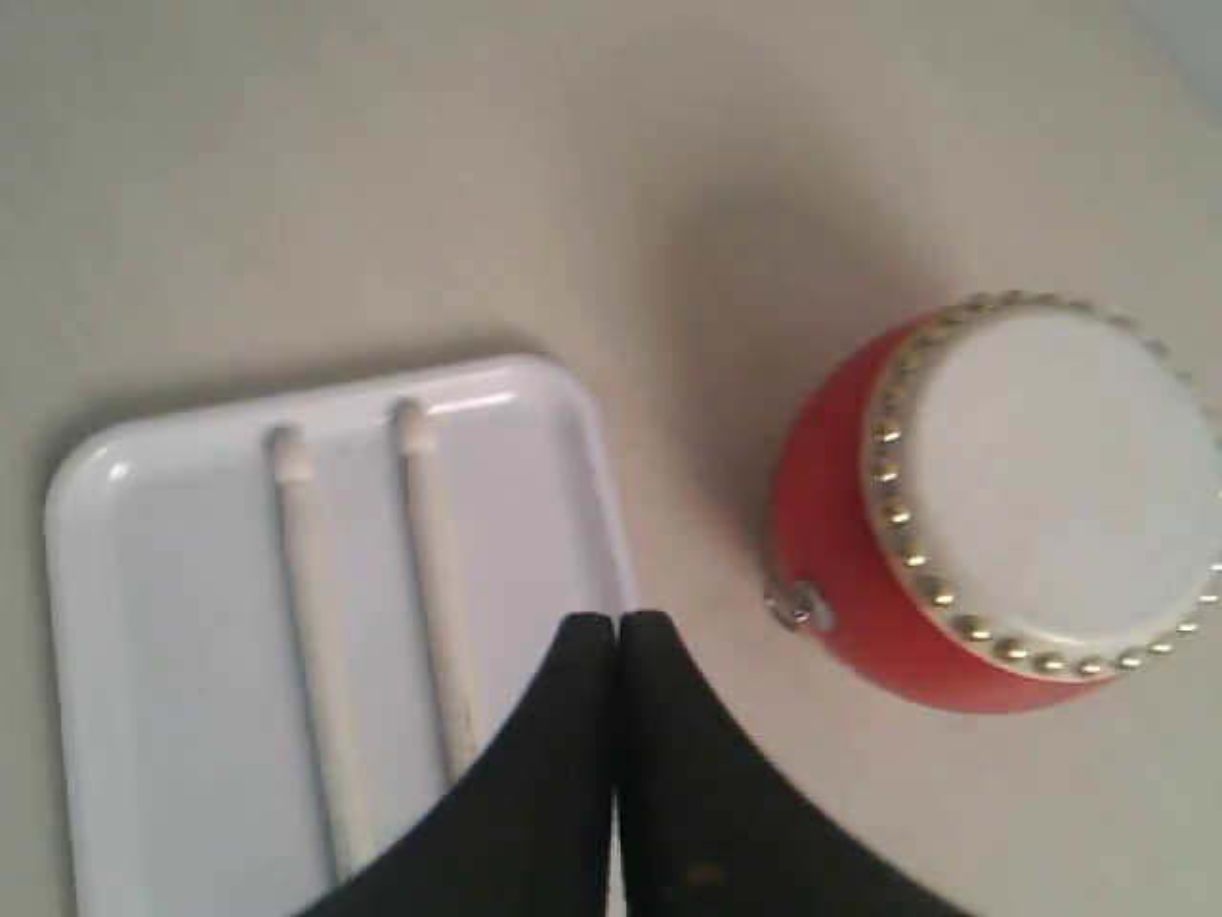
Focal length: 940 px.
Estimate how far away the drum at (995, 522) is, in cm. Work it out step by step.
Physical span ≈ 13.3 cm
Edges: (995, 293), (995, 713)
Apparent span = 713 - 293 = 420 px
Distance from the camera = focal length · physical span / apparent span = 940 · 13.3 / 420 = 29.8 cm
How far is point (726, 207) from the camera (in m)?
0.408
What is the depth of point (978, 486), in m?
0.275
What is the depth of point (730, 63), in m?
0.426
